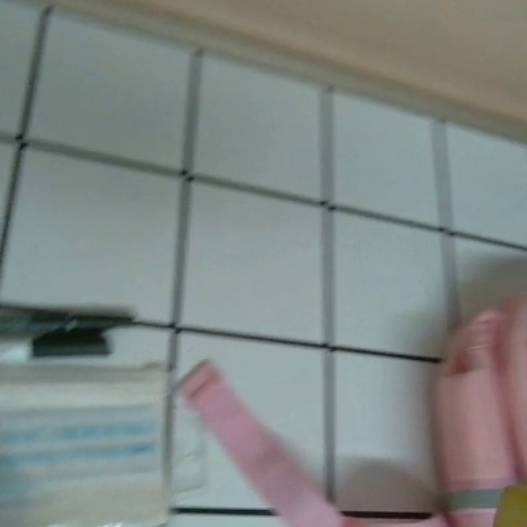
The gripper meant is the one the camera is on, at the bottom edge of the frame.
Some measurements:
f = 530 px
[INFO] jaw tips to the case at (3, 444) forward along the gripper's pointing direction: 14 cm
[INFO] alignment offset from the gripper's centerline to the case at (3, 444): 11 cm left, 10 cm down
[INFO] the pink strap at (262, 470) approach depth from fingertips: 16 cm
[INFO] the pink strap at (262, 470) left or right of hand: right
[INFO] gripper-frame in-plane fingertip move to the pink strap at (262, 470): 2 cm right, 14 cm down
